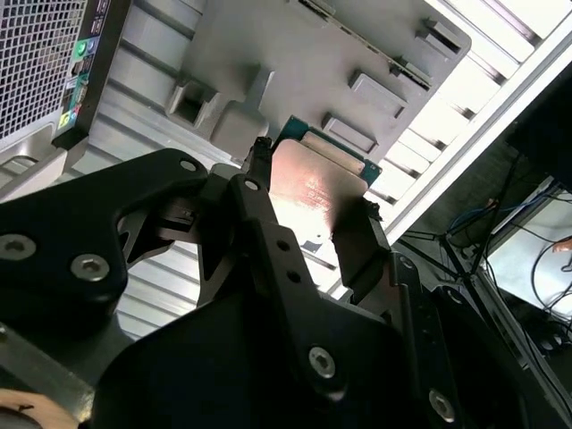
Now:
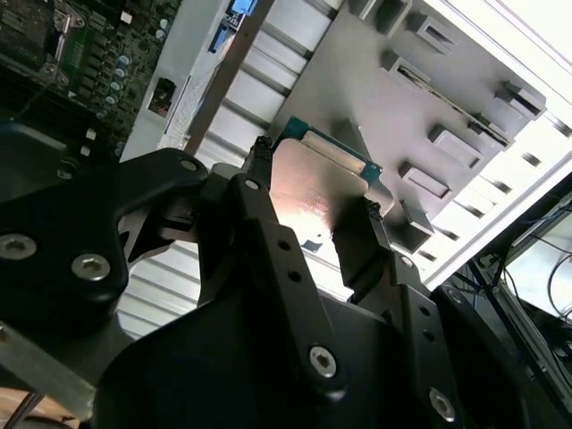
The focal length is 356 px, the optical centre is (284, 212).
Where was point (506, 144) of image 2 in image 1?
[428, 88]
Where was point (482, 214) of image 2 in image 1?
[419, 175]
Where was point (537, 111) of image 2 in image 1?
[457, 49]
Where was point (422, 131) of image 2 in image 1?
[342, 78]
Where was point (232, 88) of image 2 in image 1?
[134, 30]
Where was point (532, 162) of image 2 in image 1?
[467, 115]
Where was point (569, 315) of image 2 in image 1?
[553, 307]
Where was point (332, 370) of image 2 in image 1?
on the gripper
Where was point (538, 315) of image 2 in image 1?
[524, 308]
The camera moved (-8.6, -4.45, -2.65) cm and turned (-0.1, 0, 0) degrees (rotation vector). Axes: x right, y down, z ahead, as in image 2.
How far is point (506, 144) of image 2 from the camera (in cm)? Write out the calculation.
Match in image 1: (428, 88)
Lens distortion: small
Without the rotation = (428, 88) rotated by (0.1, 0, 0) degrees = (428, 87)
Shift in x = 428 - 506 = -78 px
Pixels from centre = 428 - 284 = 144 px
Depth = (focal length * move right - pixels from centre * move ahead) / shift = (356 * (-8.6) - 144 * (-2.65)) / (-78) = (-3061.6 - (-381.6)) / (-78) = -2680 / (-78) = 34.4 cm
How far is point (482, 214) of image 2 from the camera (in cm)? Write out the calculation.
Match in image 1: (419, 175)
Lens distortion: small
Without the rotation = (419, 175) rotated by (0.1, 0, 0) degrees = (419, 174)
Shift in x = 419 - 482 = -63 px
Pixels from centre = 419 - 284 = 135 px
Depth = (focal length * move right - pixels from centre * move ahead) / shift = (356 * (-8.6) - 135 * (-2.65)) / (-63) = (-3061.6 - (-357.75)) / (-63) = -2703.85 / (-63) = 42.9 cm
